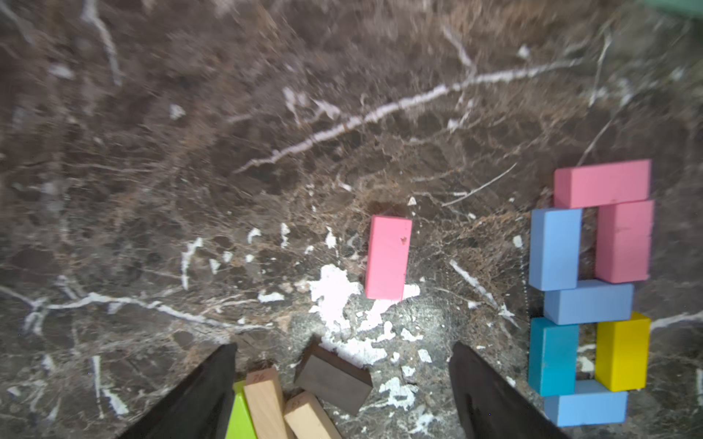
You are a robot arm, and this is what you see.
How far does the point at (364, 87) lie from the point of view of this shot, in centimetres? Round it.
Answer:
19
How far apart, point to point, are the point at (522, 363) and the point at (199, 20), in centimetres? Round it.
Answer:
37
How far back from the lens is the point at (522, 363), in centimetres? Round it.
Answer:
22
Tell me how far into the scene the point at (309, 110) sits, measured from the camera. Report lengths in centimetres. Round it.
Answer:
19
